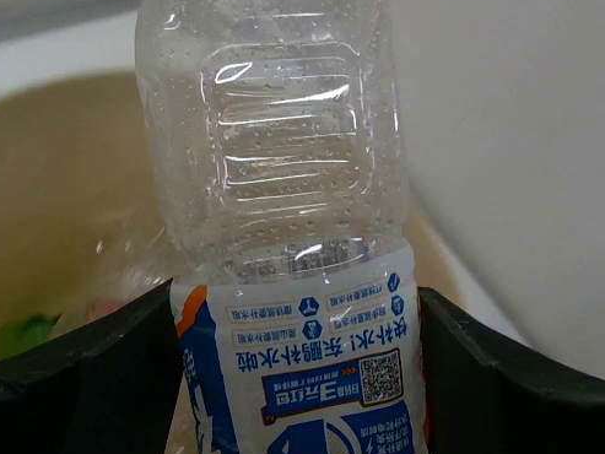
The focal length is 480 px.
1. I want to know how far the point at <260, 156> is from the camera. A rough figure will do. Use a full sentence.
The camera's distance to the point at <260, 156> comes out to 137 mm.
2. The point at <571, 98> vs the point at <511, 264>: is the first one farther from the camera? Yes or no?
No
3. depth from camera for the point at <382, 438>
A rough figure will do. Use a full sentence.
In this image, the depth of the point at <382, 438> is roughly 113 mm.
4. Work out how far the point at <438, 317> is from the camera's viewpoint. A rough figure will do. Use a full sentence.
Looking through the camera, the point at <438, 317> is about 114 mm away.
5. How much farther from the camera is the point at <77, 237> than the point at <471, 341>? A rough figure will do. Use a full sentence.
The depth gap between the point at <471, 341> and the farther point at <77, 237> is 177 mm.
